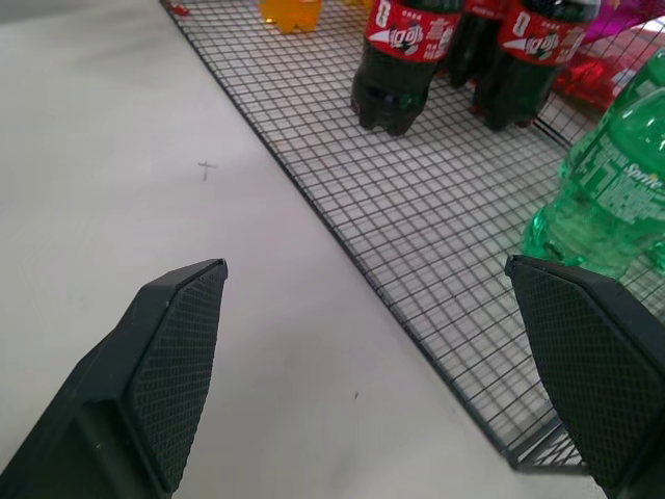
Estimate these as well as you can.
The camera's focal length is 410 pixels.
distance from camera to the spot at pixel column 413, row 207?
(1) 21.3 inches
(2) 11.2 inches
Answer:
(2) 11.2 inches
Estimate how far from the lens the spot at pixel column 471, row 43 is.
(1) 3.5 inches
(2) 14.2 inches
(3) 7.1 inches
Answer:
(2) 14.2 inches
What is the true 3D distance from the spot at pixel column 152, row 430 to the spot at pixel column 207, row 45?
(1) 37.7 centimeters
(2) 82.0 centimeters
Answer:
(1) 37.7 centimeters
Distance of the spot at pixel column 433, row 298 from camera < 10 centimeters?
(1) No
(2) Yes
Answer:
(1) No
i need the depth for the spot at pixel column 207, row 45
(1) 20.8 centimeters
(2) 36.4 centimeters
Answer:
(2) 36.4 centimeters
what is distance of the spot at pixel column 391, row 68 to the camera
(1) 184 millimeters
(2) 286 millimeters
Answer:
(2) 286 millimeters
